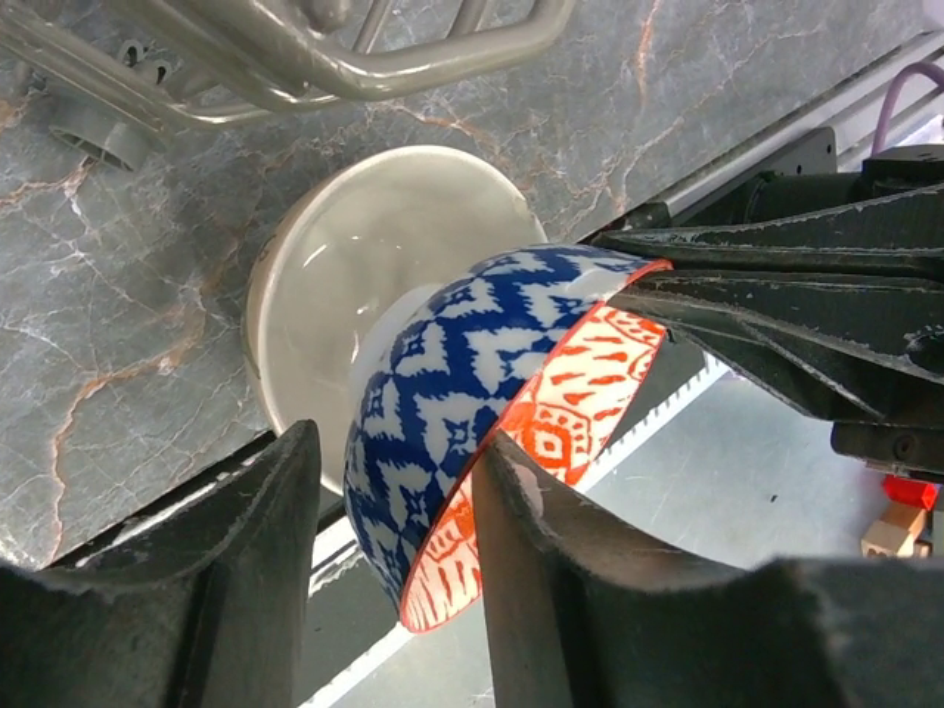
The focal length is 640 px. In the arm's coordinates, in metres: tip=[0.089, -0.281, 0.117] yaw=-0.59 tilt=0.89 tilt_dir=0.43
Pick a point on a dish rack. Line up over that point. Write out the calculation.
Dish rack: at (272, 59)
Going straight down, the gripper lands at: (237, 368)
Offset right in the image ~ -0.045 m (as if seen from straight overhead; perspective puts the point's pixel right of the landing spot)
Offset up in the image ~ 0.066 m
Image right, in the arm's axes = (cos(yaw), sin(yaw)) = (cos(-0.59), sin(-0.59)) = (0.831, -0.556)
Image up, in the arm's axes = (-sin(yaw), cos(yaw)) = (0.556, 0.831)
Move = offset right * image right + offset up * image up = -0.045 * (0.831, -0.556) + 0.066 * (0.556, 0.831) = (-0.001, 0.080) m
Target = tip + move = (0.089, -0.281) + (-0.001, 0.080) = (0.088, -0.201) m
Distance to move = sqrt((-0.001)**2 + 0.080**2) = 0.080 m
Lined up before moving (within 0.02 m)? 0.080 >= 0.02, so no
